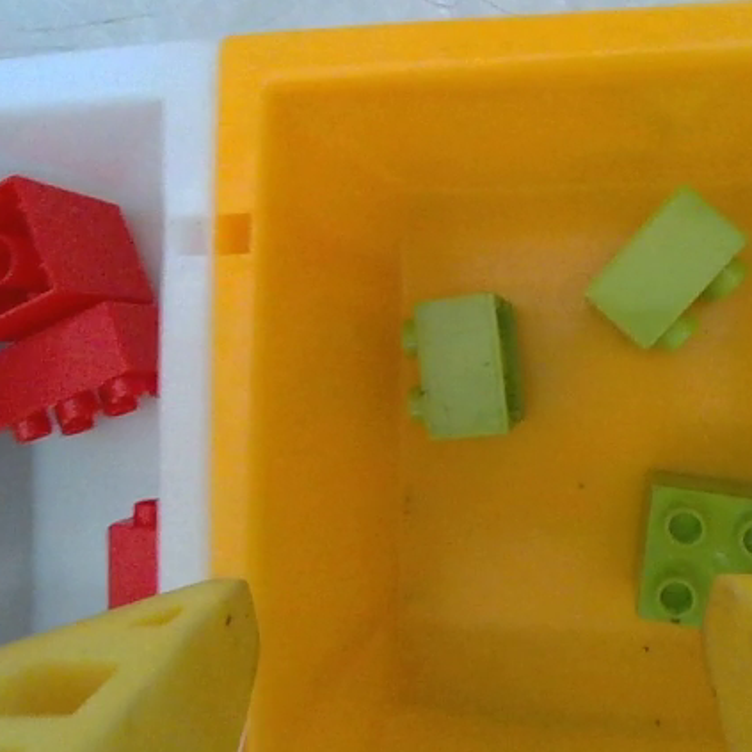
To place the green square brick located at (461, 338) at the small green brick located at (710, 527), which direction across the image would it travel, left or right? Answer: right
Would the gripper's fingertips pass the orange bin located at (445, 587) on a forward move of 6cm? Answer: no
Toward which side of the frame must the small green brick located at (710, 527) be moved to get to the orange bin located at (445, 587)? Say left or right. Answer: left
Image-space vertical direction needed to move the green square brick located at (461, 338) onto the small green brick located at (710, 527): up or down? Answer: down
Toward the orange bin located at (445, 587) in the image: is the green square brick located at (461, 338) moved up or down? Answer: down
